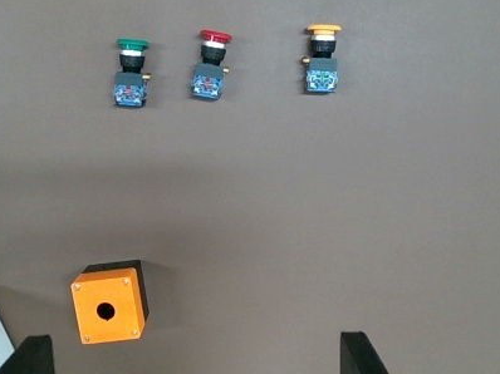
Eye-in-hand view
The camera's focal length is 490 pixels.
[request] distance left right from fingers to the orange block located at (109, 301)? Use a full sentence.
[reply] The horizontal offset in the image from the tool tip to the orange block located at (109, 301) is 12.6 cm to the left.
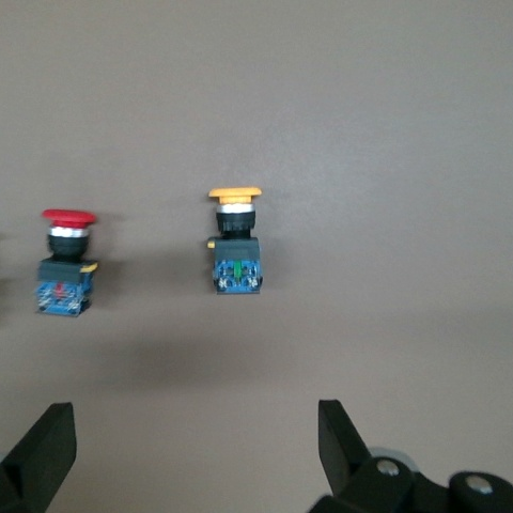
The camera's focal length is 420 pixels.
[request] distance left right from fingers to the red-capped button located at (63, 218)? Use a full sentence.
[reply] The horizontal offset in the image from the tool tip to the red-capped button located at (63, 218) is 10.7 cm to the left.
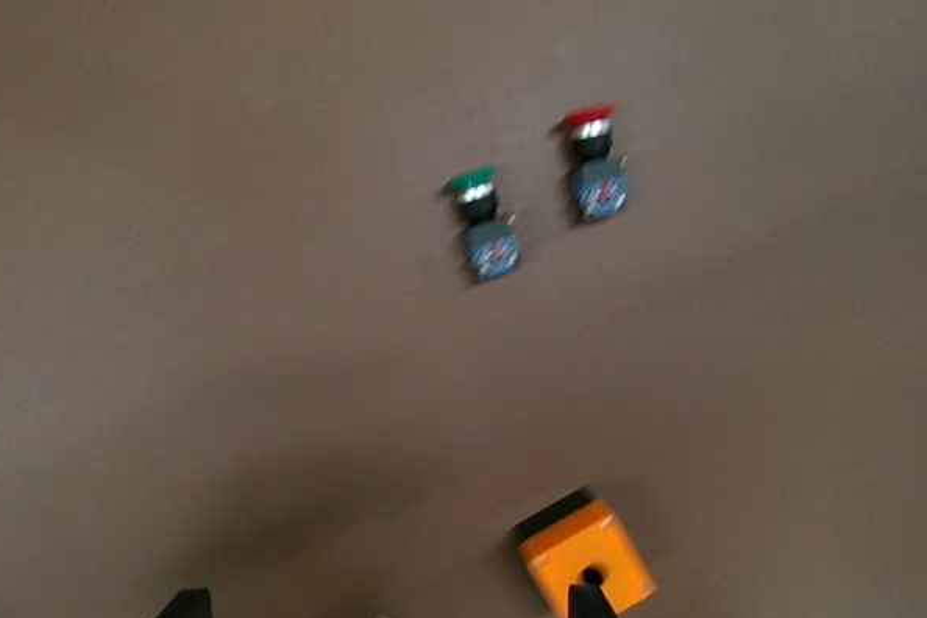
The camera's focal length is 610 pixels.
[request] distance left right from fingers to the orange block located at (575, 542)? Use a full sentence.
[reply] The horizontal offset in the image from the tool tip to the orange block located at (575, 542) is 12.4 cm to the right.
